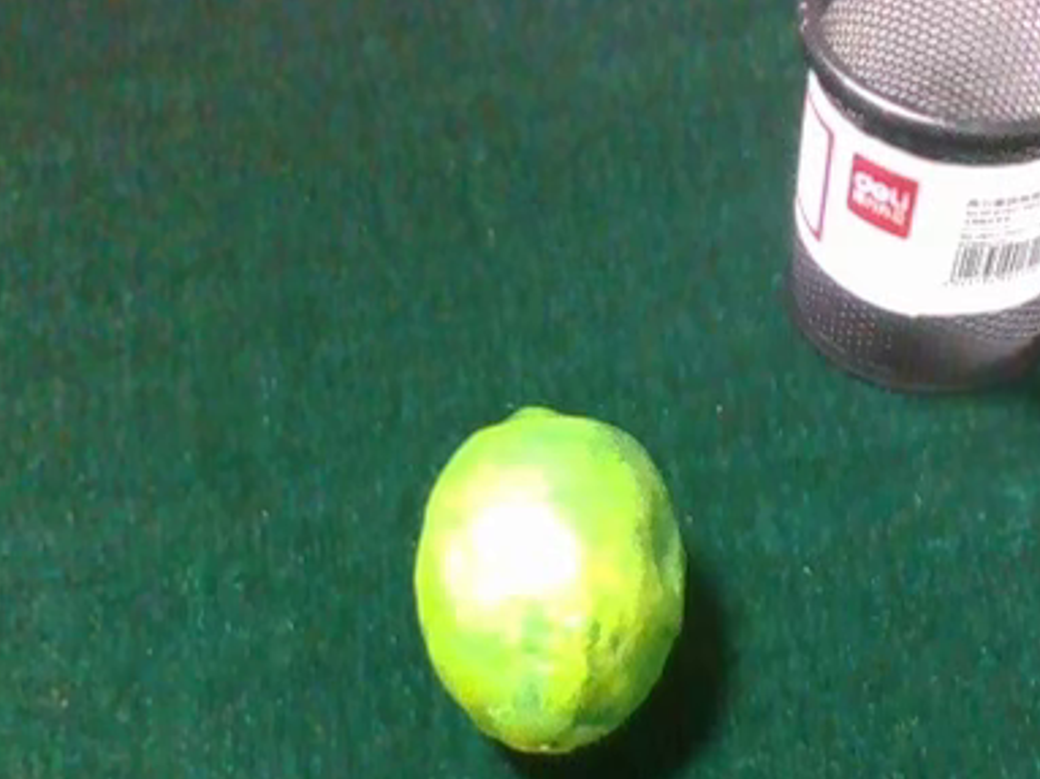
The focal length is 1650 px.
How wide must the gripper open to fit around the fruit at (549, 579) (mm)? Reply in plain English. -> The fruit at (549, 579): about 62 millimeters.
Work out how far the fruit at (549, 579) is from the camera's viewpoint. Report lengths in mm. Reply in plain English. -> It's about 360 millimeters away.
